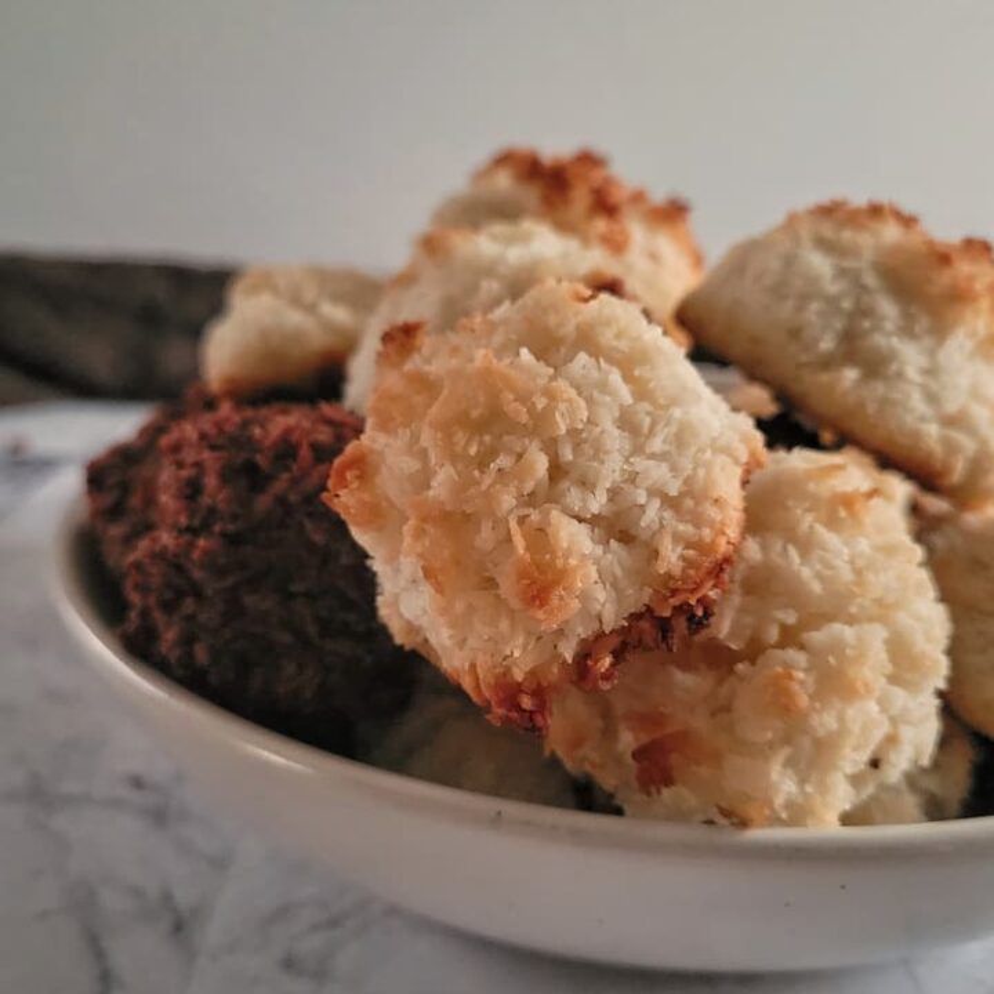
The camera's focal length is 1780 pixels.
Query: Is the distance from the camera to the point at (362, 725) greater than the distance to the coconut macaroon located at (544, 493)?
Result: Yes.
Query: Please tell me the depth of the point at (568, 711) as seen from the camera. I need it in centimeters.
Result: 20.4
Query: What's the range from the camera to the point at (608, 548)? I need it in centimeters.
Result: 19.1
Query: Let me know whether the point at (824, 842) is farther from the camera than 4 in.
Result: Yes.
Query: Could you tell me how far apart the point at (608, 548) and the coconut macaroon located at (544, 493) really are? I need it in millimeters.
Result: 9
